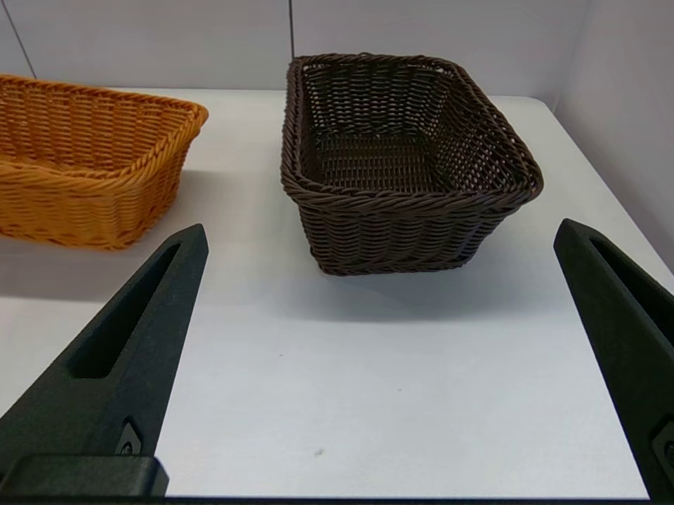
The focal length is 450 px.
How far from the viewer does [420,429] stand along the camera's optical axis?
0.927ft

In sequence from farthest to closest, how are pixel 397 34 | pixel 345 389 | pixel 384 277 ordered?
pixel 397 34 → pixel 384 277 → pixel 345 389

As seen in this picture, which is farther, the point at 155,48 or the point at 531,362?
the point at 155,48

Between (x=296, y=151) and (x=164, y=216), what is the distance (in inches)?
6.96

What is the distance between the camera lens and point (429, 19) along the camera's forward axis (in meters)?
0.639

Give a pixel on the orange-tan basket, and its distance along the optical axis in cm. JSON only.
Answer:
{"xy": [28, 155], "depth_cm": 51.0}

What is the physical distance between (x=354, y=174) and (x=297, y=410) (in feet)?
0.965

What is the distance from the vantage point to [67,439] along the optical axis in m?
0.065

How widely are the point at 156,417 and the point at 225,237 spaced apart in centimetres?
35.1

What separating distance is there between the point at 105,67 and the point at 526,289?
68.2 centimetres

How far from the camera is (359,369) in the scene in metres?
0.316

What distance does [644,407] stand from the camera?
8.5 centimetres

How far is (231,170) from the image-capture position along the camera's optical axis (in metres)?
0.526

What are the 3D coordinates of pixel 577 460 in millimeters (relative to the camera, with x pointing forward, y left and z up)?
(267, -143, -124)

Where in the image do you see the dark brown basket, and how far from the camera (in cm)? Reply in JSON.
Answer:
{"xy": [408, 139], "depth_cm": 57.6}

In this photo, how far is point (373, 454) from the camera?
0.885 ft

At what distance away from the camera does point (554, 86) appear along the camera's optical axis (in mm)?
695

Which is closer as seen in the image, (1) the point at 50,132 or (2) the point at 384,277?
(2) the point at 384,277

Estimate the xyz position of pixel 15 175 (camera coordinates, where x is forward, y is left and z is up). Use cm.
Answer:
(32.7, 23.3, 5.6)
